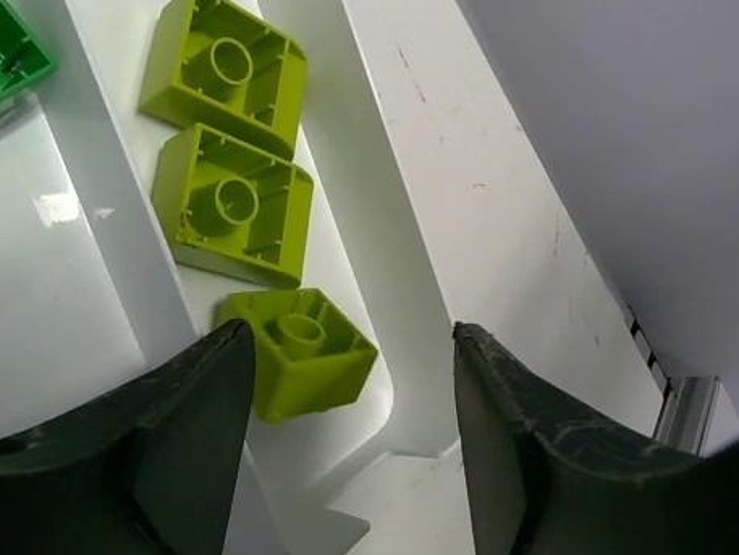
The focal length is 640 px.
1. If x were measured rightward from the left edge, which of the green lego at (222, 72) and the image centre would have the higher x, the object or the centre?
The centre.
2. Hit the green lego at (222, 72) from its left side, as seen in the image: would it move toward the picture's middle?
Yes.
